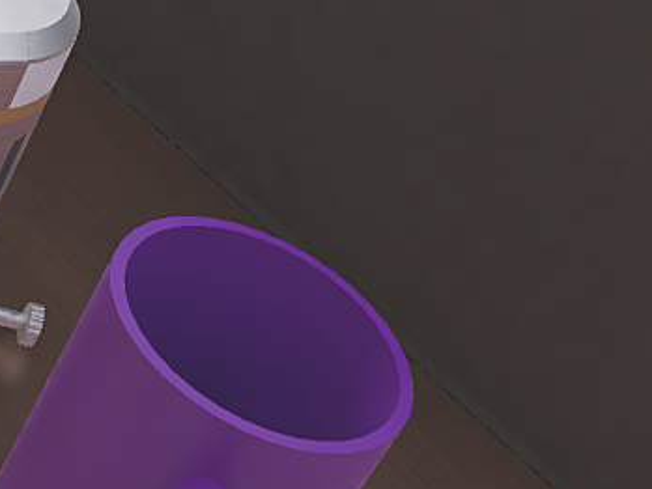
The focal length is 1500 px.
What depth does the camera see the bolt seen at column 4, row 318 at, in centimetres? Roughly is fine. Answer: 41 cm
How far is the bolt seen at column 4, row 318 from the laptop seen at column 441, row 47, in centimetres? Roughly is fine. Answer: 14 cm
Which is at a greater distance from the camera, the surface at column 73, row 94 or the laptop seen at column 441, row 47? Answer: the surface at column 73, row 94
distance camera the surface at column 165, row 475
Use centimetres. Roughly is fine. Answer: 28 cm
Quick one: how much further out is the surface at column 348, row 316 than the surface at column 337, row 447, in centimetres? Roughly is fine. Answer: 4 cm
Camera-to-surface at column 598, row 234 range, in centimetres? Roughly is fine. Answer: 40 cm
